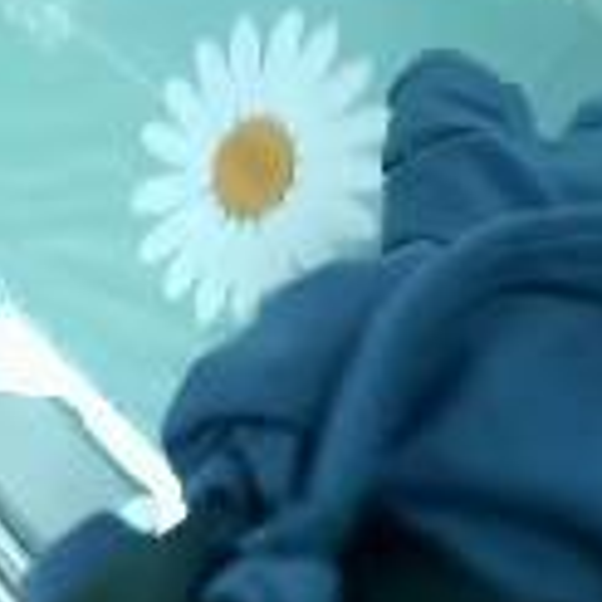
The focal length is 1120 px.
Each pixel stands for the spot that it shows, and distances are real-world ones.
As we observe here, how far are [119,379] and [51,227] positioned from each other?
0.08m

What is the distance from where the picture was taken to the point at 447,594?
147mm

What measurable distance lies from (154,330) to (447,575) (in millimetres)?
305

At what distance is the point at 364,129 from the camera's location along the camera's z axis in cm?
39.6

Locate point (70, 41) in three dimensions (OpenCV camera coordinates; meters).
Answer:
(-0.102, -0.115, 0.492)

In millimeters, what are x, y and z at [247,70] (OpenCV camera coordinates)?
(-21, -88, 430)

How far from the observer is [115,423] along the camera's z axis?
0.46m

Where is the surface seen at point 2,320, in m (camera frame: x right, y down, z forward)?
(-0.135, 0.009, 0.505)

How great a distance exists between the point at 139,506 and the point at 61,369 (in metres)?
0.07

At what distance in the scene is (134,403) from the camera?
0.45 m

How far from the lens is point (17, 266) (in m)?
0.50

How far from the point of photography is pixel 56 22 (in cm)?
50.0

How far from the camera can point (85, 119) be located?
18.99 inches

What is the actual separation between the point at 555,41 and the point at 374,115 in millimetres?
68

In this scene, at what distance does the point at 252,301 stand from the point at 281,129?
0.07m

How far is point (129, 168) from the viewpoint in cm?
46.4

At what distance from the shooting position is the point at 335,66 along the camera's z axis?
0.41 meters

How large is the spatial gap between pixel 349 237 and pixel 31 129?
184 mm
